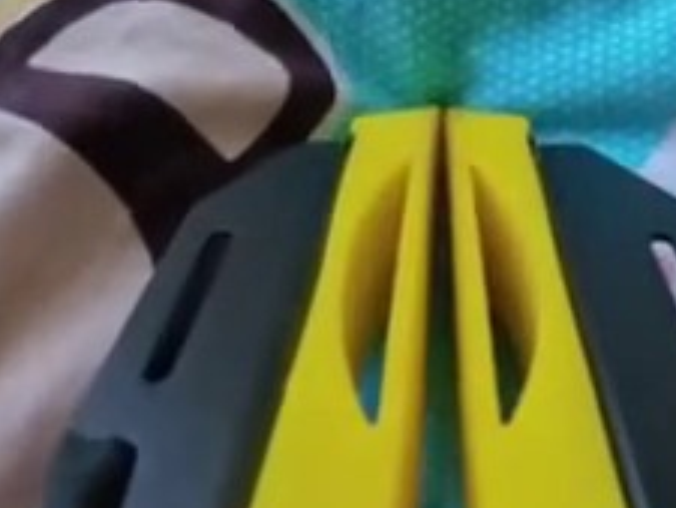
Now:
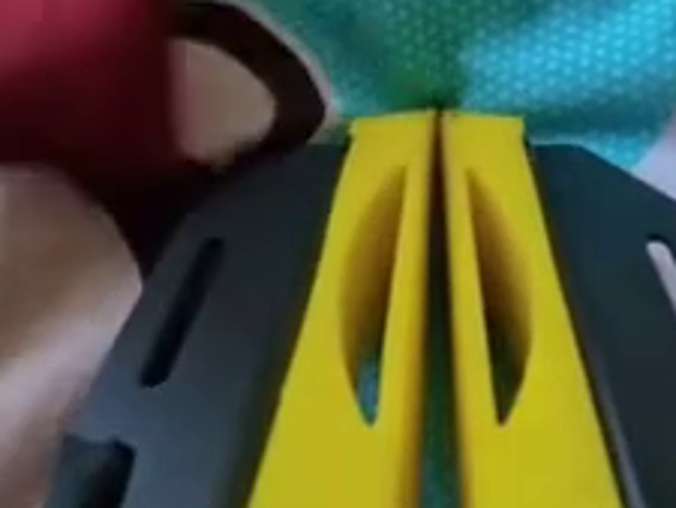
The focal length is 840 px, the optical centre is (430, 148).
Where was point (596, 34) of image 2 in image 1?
[608, 36]
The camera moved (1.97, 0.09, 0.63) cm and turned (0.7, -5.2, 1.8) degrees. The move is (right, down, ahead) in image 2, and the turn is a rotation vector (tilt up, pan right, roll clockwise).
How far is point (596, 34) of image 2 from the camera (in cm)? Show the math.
Match in image 1: (608, 36)
Lens distortion: small
Corrected for the turn = (608, 36) rotated by (-0.7, 5.2, -1.8) degrees = (686, 37)
Disparity in x = 686 - 596 = 90 px
Pixels from centre = 686 - 430 = 256 px
Depth = (focal length * move right - pixels from centre * move ahead) / disparity = (840 * 1.97 - 256 * 0.63) / 90 = (1654.8 - 161.28) / 90 = 1493.52 / 90 = 16.6 cm
